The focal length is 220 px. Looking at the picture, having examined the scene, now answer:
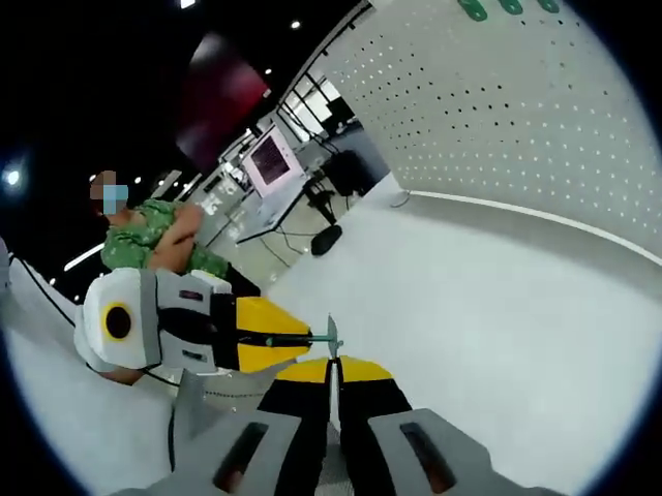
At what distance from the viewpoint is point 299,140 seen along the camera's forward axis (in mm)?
5294

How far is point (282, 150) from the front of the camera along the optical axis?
2.321ft

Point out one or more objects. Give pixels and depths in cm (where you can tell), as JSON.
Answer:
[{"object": "hook assembly", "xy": [329, 342]}, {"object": "screen", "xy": [271, 161], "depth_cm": 77.5}, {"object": "table", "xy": [475, 310], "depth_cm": 22.5}]

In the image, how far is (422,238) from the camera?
37.4cm

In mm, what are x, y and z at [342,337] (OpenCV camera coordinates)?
(13, 128, 328)

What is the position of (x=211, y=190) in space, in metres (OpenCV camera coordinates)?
(-3.327, -1.770, 5.073)

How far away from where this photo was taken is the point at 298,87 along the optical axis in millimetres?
4319

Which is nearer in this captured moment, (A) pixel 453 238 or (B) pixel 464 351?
(B) pixel 464 351

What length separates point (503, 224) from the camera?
27.3 centimetres

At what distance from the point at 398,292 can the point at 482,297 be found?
0.428 feet

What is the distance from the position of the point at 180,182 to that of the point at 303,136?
11.731ft

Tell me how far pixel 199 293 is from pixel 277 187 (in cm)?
79.1

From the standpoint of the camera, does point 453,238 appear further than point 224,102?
No

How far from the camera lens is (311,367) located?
0.299 ft

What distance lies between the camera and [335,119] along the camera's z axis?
2.46 meters

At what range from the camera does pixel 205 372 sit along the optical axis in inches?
4.87

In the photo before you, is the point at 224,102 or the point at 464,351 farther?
the point at 224,102

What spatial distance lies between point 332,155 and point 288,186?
212.8cm
